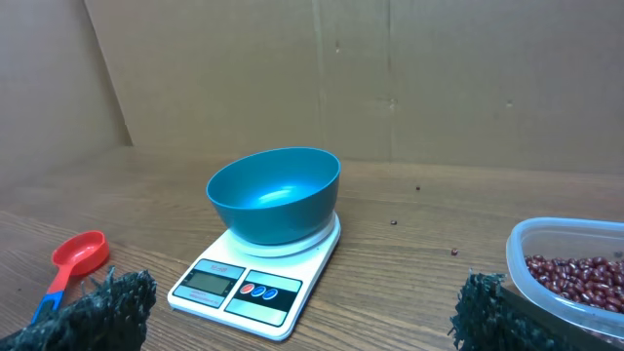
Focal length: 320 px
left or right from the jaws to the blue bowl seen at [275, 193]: left
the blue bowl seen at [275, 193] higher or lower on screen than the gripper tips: higher
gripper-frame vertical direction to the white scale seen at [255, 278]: down
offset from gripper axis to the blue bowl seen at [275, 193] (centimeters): 5 to the left, 15 down
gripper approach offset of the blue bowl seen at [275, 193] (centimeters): 34
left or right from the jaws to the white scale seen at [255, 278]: left
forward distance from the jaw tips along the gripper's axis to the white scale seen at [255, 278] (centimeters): 20
